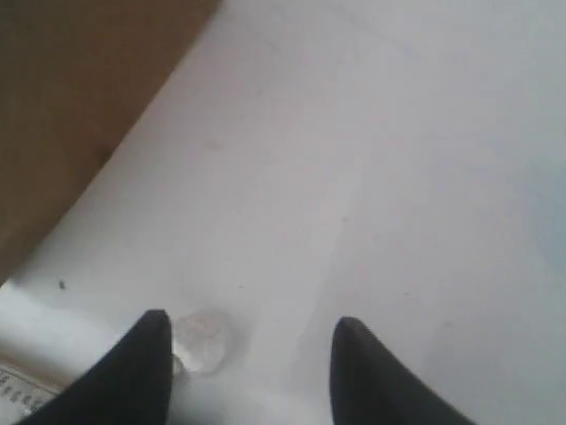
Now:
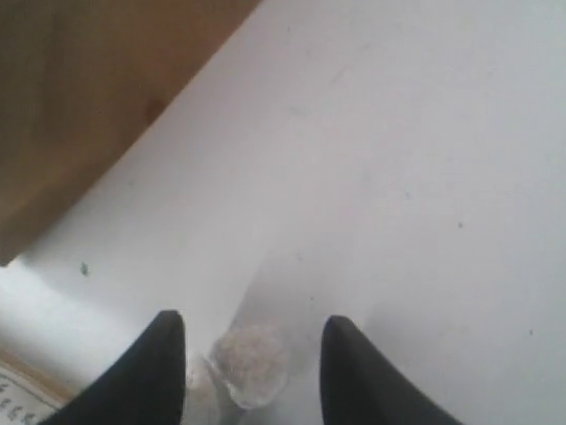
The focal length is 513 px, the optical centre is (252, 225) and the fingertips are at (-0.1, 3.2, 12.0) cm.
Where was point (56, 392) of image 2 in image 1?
[48, 379]
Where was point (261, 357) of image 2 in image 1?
[204, 335]
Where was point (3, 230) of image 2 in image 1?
out of view
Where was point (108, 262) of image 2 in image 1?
[82, 279]
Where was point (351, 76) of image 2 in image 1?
[257, 117]
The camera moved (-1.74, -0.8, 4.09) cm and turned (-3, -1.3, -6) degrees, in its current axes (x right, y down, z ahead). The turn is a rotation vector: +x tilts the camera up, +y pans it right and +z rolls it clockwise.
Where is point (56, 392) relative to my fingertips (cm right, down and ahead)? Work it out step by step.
Match in image 1: (48, 379)
Lens distortion: small
With the camera's turn undone = (48, 379) rotated by (3, 1.3, 6) degrees = (51, 328)
Disparity in y = 328 − 392 = -64 px
Pixels from centre = 328 − 225 = 103 px
Depth = (focal length × move down − pixels from centre × move ahead) / disparity = (513 × (-0.8) − 103 × 4.09) / (-64) = (-410.4 − 421.27) / (-64) = -831.67 / (-64) = 13.0 cm
Right of the camera = (x − centre x) × depth / focal length = (56 − 252) × 13.0 / 513 = -5.0 cm
Down from the camera = (y − centre y) × depth / focal length = (392 − 225) × 13.0 / 513 = 4.2 cm
From the fingertips = (right, down, depth) − fingertips = (-5.0, 4.2, 13.0) − (-0.1, 3.2, 12.0) = (-4.9, 1.0, 1.0) cm
Between the fingers? maybe
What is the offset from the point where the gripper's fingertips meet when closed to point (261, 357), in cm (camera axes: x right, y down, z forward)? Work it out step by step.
Match in image 1: (204, 335)
Lens distortion: small
With the camera's turn undone = (204, 335) rotated by (3, 1.3, 6) degrees = (206, 302)
Disparity in x = 206 − 261 = -55 px
Pixels from centre = 206 − 252 = -46 px
Depth = (focal length × move right − pixels from centre × move ahead) / disparity = (513 × (-1.74) − (-46) × 4.09) / (-55) = (-892.62 − (-188.14)) / (-55) = -704.48 / (-55) = 12.8 cm
Right of the camera = (x − centre x) × depth / focal length = (261 − 252) × 12.8 / 513 = 0.2 cm
Down from the camera = (y − centre y) × depth / focal length = (357 − 225) × 12.8 / 513 = 3.3 cm
From the fingertips = (right, down, depth) − fingertips = (0.2, 3.3, 12.8) − (-0.1, 3.2, 12.0) = (0.3, 0.1, 0.8) cm
Between the fingers? maybe
